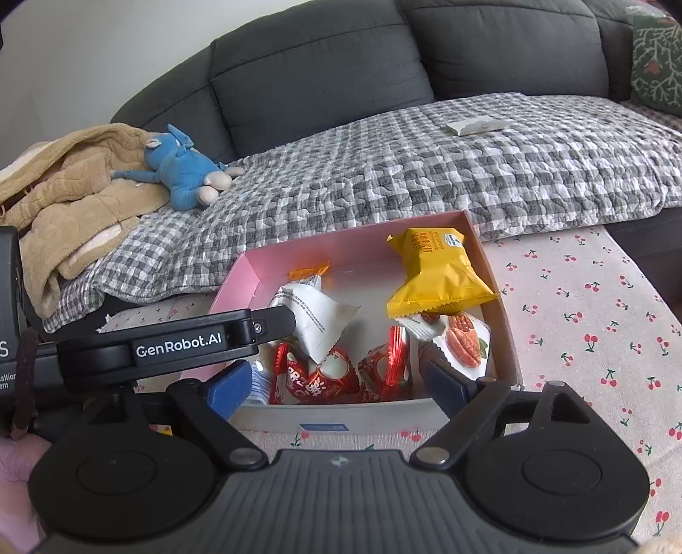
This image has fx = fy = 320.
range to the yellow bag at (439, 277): 19.7 centimetres
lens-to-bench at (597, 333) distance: 18.9 centimetres
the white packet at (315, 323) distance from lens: 23.6 centimetres
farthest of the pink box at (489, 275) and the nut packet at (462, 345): The pink box
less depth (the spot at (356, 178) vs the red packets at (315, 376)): The red packets at (315, 376)
